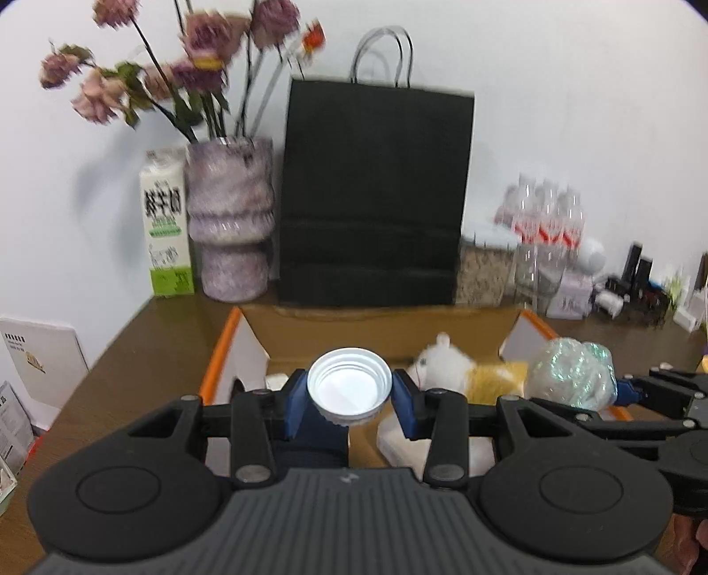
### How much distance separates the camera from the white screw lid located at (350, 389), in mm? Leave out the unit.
144

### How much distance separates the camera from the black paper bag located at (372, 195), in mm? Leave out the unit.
432

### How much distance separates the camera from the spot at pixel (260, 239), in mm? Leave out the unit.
453

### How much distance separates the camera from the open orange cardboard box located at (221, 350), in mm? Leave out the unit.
254

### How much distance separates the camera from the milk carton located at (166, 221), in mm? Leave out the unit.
436

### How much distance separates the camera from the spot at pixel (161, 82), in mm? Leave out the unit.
332

